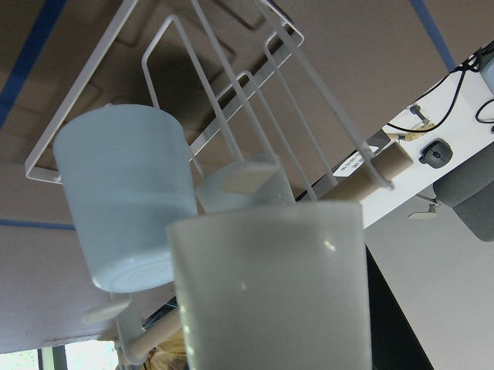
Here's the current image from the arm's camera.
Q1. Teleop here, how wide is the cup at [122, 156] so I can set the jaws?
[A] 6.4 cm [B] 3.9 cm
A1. [A]

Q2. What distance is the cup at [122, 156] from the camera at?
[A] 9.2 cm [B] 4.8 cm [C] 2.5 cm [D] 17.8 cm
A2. [D]

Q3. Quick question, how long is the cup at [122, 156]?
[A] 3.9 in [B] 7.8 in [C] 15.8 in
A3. [A]

